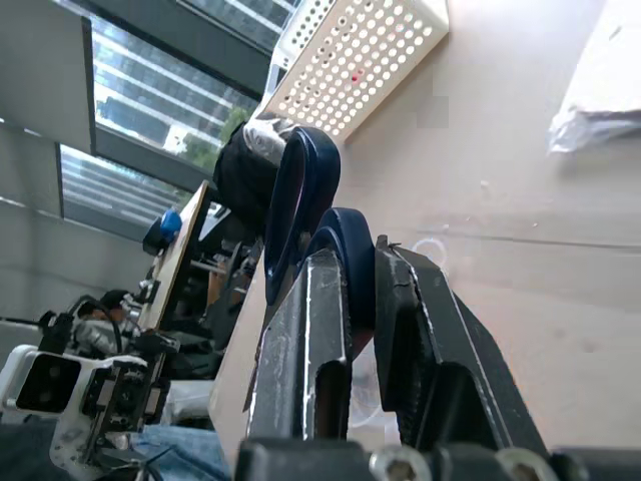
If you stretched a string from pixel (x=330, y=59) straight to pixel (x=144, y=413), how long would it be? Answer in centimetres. 44.1cm
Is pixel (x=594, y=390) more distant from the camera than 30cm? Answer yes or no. No
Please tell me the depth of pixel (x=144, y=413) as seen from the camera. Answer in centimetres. 30.7cm
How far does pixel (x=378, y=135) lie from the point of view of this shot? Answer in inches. 19.2in
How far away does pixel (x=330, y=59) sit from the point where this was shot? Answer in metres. 0.499m
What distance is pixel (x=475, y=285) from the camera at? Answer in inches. 11.5in
